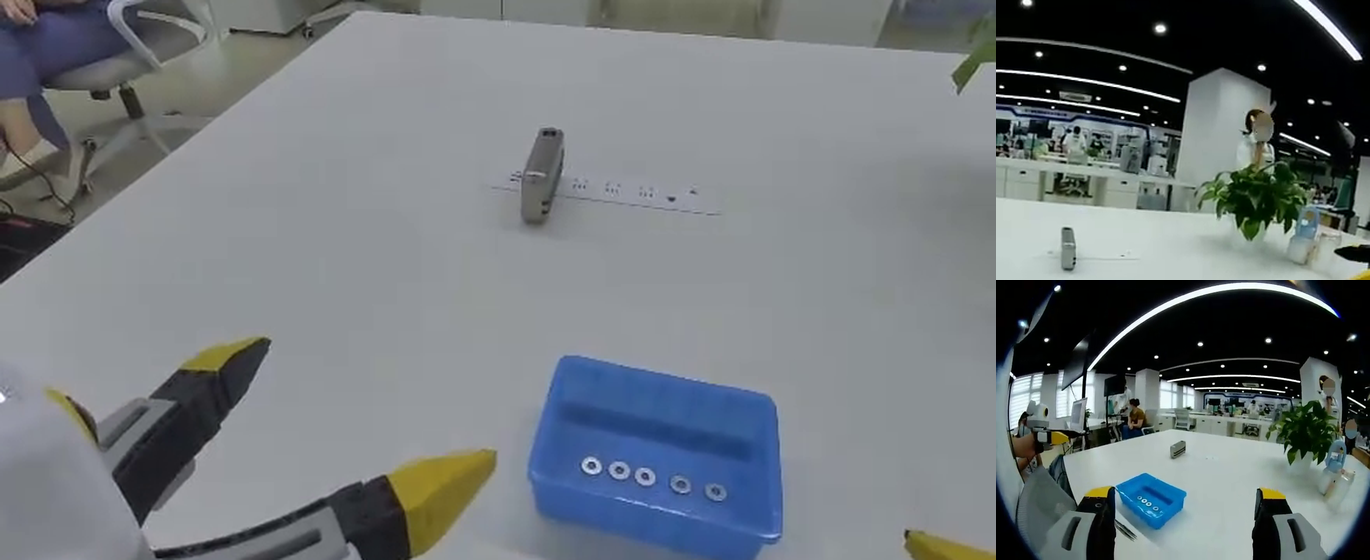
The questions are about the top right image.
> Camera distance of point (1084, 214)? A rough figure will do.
From the lens, point (1084, 214) is about 92cm away.
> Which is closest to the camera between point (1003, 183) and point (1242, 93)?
Between point (1003, 183) and point (1242, 93), the one closer to the camera is point (1003, 183).
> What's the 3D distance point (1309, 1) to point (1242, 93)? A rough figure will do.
The Euclidean distance from point (1309, 1) to point (1242, 93) measures 184cm.
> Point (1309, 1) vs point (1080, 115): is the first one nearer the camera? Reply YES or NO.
YES
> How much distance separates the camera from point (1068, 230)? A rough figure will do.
The camera sees point (1068, 230) at a depth of 53cm.
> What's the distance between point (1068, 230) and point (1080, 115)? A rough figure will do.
Point (1080, 115) lies at a distance from point (1068, 230) of about 520cm.
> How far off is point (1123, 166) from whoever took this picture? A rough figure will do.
Point (1123, 166) is at a depth of 349cm.
